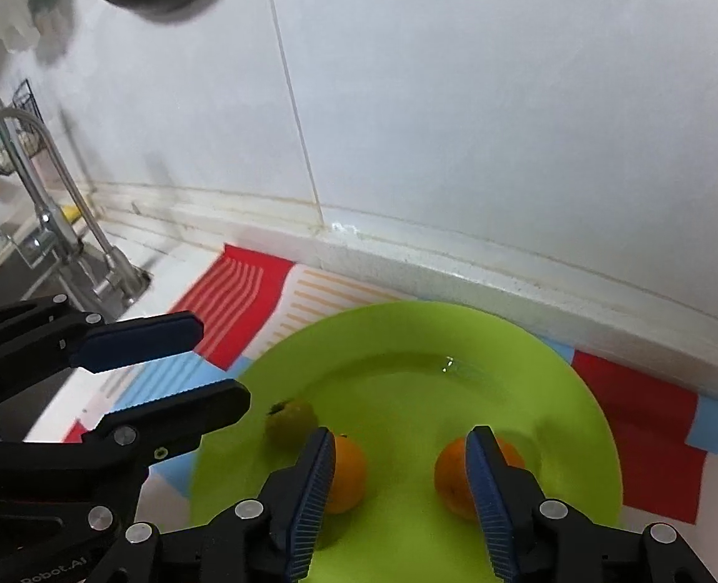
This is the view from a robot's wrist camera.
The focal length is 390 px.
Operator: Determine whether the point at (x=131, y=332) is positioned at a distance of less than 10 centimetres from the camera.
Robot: Nope.
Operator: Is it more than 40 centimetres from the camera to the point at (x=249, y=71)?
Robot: Nope.
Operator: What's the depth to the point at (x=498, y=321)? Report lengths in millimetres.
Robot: 215
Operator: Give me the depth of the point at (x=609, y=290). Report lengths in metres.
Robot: 0.179
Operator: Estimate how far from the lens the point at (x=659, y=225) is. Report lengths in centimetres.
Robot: 14.0
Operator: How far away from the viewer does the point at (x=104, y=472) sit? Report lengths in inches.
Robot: 3.1
